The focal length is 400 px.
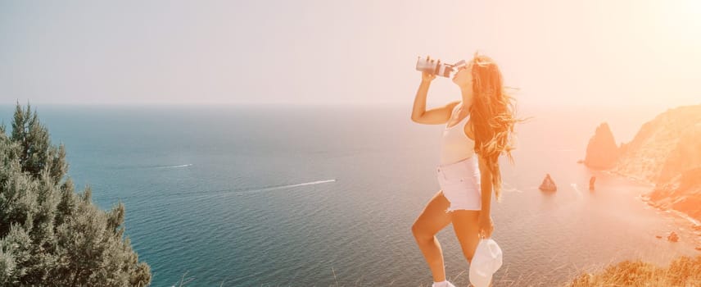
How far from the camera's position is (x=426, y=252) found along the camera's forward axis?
3508 millimetres

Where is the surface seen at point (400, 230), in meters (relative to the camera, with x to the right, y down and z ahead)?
(5.70, 9.95, 45.72)

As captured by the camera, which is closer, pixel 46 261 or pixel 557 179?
pixel 46 261

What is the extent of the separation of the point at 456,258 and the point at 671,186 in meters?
45.2

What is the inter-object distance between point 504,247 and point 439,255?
1656 inches

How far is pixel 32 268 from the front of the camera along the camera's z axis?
1006 cm

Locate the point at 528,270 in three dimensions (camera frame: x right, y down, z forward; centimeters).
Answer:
(1591, 1130, 3547)

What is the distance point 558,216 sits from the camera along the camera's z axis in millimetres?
52375

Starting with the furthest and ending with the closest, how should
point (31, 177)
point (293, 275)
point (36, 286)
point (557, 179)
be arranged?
point (557, 179)
point (293, 275)
point (31, 177)
point (36, 286)

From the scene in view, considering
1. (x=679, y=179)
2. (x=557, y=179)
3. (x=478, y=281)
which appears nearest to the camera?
(x=478, y=281)

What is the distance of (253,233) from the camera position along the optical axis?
44438 mm

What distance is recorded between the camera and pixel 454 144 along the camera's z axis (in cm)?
324

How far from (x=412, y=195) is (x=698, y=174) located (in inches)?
1561

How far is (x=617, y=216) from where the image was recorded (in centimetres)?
5372

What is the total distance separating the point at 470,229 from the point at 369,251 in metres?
37.8

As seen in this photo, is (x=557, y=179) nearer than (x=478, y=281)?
No

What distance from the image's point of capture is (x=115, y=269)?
14312mm

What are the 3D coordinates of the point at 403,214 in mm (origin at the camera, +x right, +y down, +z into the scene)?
(6912, 9270, 51969)

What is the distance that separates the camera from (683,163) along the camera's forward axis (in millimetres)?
65000

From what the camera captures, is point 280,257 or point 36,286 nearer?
point 36,286

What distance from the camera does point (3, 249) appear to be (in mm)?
8930

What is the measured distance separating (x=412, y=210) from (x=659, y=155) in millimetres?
60064

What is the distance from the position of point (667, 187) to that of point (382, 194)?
43903 mm
